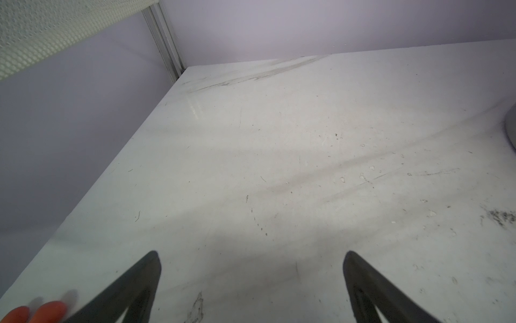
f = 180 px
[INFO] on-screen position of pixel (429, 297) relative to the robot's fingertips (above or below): Below.
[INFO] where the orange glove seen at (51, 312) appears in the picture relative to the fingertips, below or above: Below.
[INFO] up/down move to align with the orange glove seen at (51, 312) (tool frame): 6.8 cm down.
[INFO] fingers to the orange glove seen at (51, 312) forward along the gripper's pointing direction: 1.3 cm.
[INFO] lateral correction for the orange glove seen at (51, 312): Left.
